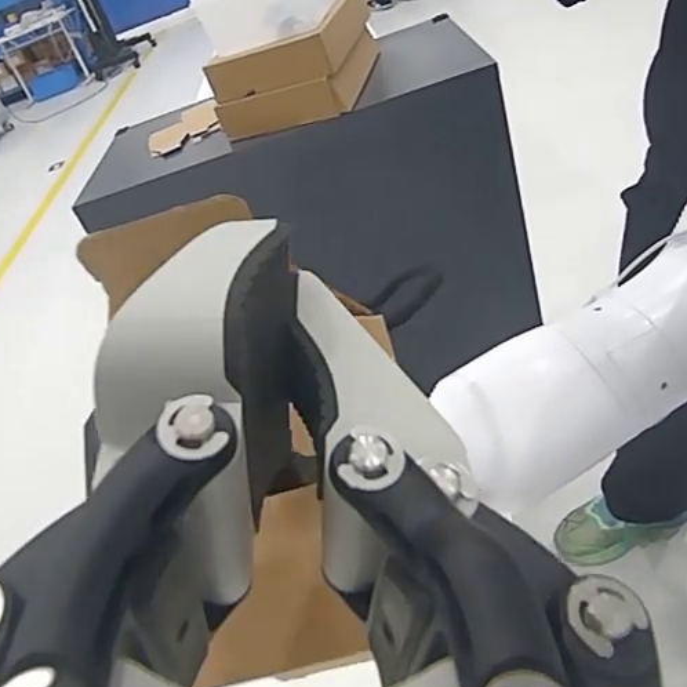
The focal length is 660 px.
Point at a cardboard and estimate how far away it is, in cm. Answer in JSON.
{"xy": [329, 95], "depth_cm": 101.0}
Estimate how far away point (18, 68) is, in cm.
593.5
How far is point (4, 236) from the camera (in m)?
3.700
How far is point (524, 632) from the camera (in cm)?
6.5
